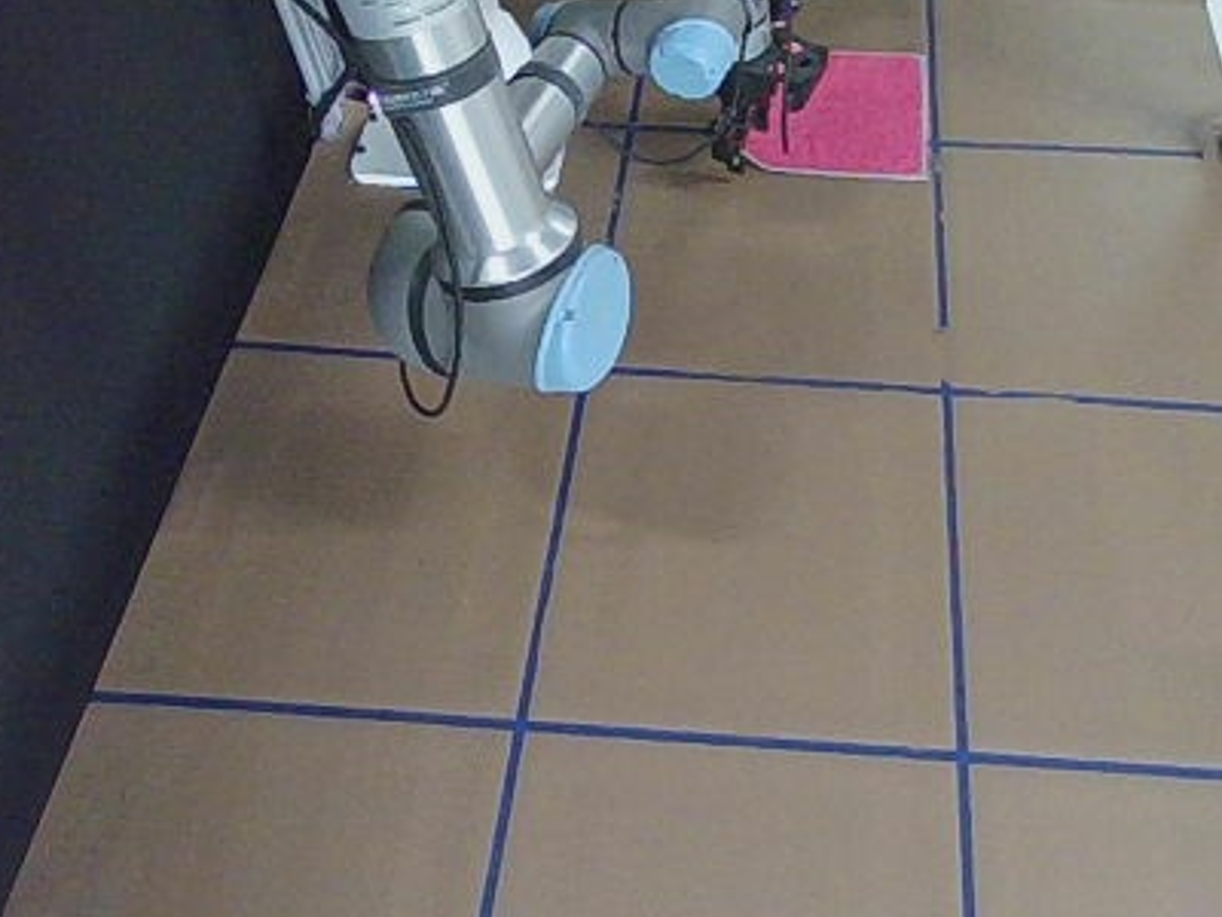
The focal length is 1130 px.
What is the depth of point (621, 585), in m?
1.104
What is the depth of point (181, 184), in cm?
129.8
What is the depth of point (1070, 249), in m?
1.361
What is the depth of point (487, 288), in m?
0.821
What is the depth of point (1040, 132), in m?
1.481
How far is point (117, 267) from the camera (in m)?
1.182
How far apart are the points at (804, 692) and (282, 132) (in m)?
1.082
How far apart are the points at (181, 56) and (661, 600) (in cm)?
82.4
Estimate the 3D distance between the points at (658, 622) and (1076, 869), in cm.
42.7
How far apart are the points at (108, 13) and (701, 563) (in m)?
0.794
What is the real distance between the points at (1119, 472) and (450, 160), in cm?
76.3
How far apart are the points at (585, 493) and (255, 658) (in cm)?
34.7
